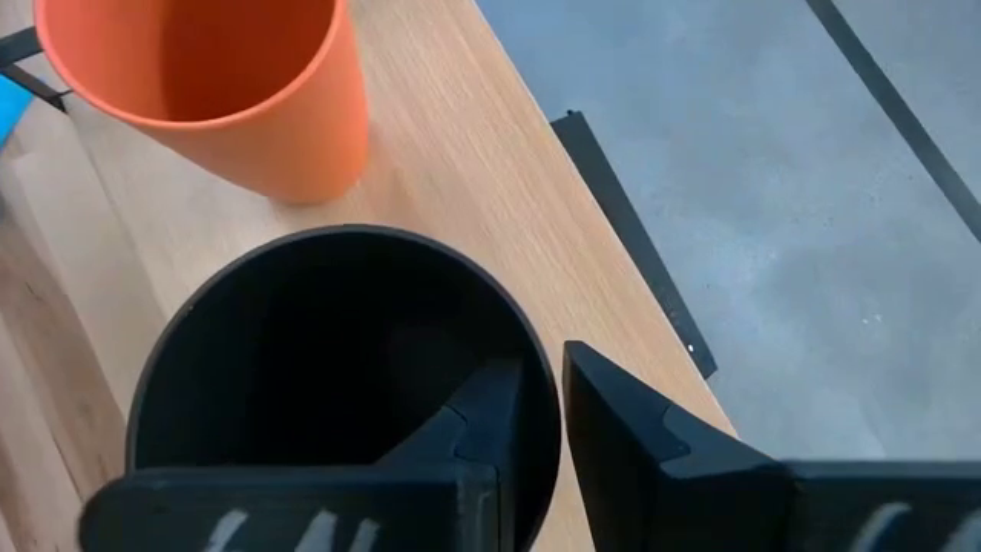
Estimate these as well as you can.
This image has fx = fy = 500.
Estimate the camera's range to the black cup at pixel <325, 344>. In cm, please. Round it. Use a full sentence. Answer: The distance between the lens and the black cup at pixel <325, 344> is 14 centimeters.
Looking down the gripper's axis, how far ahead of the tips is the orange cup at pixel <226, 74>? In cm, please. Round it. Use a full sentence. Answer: Depth-wise, along the approach, the orange cup at pixel <226, 74> lies in front of the fingers by 11 centimeters.
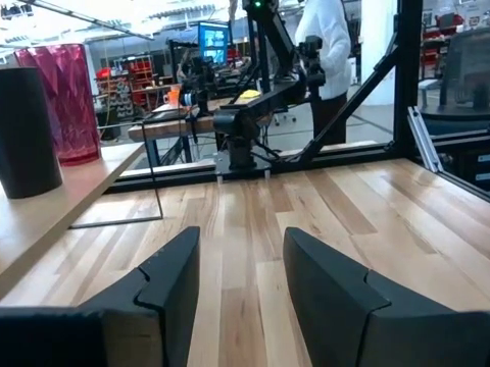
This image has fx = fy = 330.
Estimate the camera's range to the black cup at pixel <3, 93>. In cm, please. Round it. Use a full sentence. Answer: The distance between the lens and the black cup is 31 centimeters.
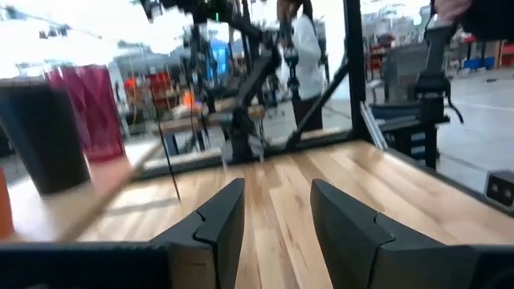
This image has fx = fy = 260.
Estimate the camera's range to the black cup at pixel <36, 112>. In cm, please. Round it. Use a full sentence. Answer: The distance between the lens and the black cup is 29 centimeters.
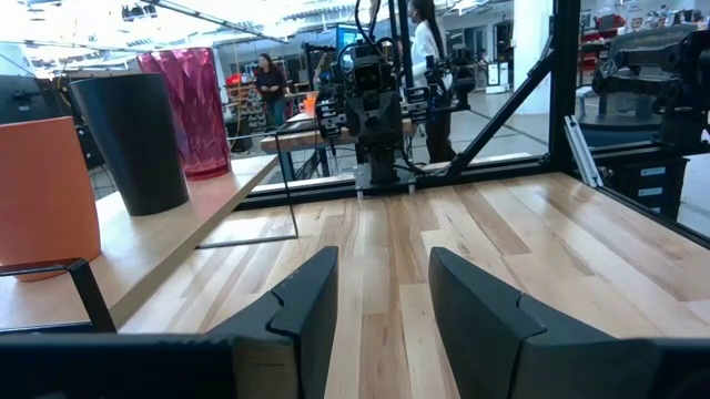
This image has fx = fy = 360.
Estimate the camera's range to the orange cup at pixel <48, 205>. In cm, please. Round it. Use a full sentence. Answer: The distance between the lens and the orange cup at pixel <48, 205> is 23 centimeters.
